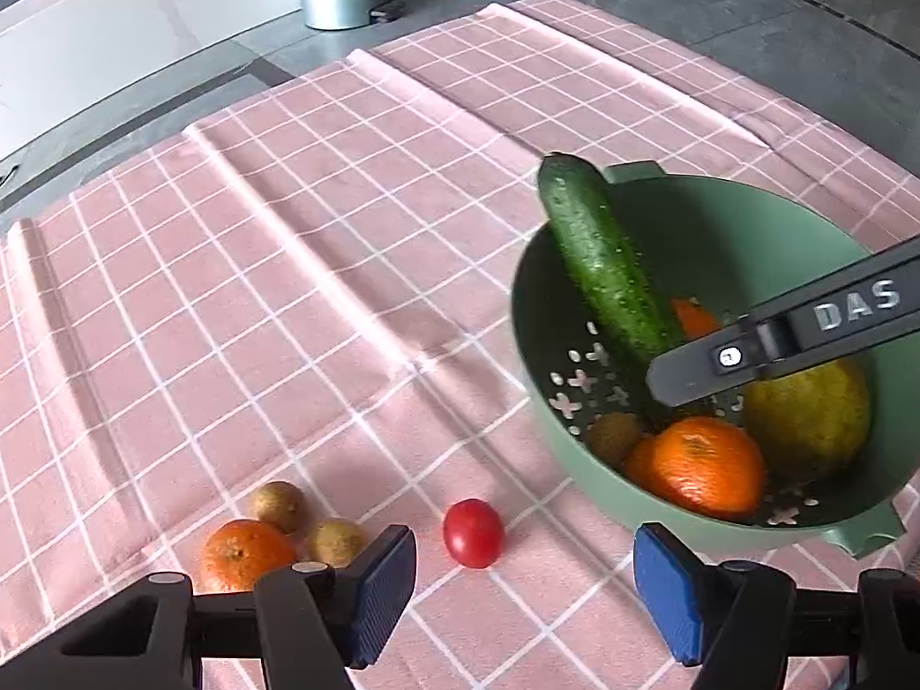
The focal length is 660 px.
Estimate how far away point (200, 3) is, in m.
1.314
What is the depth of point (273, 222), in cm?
40.7
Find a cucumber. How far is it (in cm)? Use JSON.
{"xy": [596, 248], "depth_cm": 27.5}
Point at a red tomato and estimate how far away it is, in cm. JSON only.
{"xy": [474, 531], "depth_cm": 27.1}
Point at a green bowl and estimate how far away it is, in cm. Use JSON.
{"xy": [729, 244], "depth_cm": 34.4}
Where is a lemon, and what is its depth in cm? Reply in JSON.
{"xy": [811, 419], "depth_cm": 27.1}
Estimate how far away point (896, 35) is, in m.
1.767
